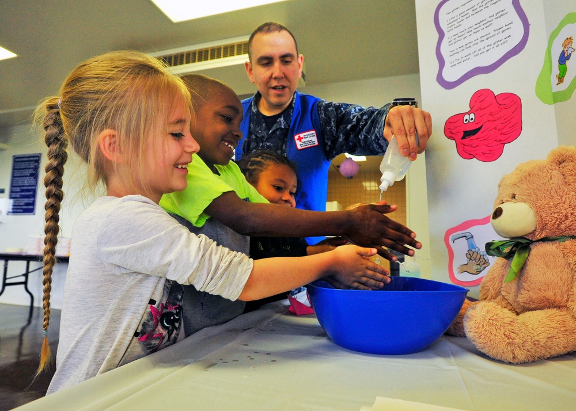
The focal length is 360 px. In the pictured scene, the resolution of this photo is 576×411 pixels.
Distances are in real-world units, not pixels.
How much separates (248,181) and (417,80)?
2.78m

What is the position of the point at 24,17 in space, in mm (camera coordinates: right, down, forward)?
(-1828, -1304, 2504)

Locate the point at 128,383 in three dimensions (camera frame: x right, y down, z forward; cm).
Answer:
(-19, 22, 44)

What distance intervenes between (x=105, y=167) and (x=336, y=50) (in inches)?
106

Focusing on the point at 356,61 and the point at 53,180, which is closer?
the point at 53,180

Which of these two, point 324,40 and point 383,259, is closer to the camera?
point 383,259

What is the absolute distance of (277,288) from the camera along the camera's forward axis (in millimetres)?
597

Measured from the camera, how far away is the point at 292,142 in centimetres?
134

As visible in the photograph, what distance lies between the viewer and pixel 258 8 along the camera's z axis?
8.11ft

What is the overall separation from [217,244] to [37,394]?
65.0 inches

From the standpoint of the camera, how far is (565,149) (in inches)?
22.3

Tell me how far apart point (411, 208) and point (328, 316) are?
2.74 metres

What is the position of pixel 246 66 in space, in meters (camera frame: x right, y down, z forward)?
(-0.17, -0.57, 1.49)

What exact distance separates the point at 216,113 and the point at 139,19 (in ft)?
7.32

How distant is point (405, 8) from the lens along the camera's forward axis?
241 centimetres

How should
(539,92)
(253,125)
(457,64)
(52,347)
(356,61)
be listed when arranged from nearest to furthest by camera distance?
1. (539,92)
2. (457,64)
3. (253,125)
4. (52,347)
5. (356,61)

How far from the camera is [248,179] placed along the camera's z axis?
3.89 ft

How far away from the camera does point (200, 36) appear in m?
2.84

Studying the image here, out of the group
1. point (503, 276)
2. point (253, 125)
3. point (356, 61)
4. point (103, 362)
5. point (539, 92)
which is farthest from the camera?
point (356, 61)

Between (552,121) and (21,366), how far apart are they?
9.33 ft

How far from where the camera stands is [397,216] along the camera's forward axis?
467cm

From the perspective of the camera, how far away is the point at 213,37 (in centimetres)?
285

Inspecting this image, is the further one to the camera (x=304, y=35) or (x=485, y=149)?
(x=304, y=35)
